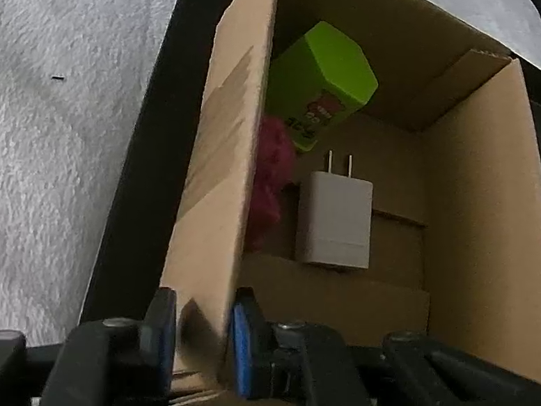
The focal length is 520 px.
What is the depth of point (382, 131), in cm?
30.0
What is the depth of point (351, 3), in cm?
24.3
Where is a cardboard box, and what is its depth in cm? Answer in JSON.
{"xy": [484, 213], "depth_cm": 23.1}
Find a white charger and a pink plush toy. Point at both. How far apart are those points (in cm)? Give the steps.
White charger: pixel (335, 223), depth ≈ 24.6 cm
Pink plush toy: pixel (273, 177), depth ≈ 23.9 cm
Gap across the image ≈ 3.8 cm
Depth gap = 24.6 - 23.9 = 0.7 cm
Distance = √(gap across the image² + depth gap²) = √(3.8² + 0.7²) = 3.9 cm
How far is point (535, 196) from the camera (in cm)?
20.1
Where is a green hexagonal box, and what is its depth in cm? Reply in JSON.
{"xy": [324, 83], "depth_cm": 23.5}
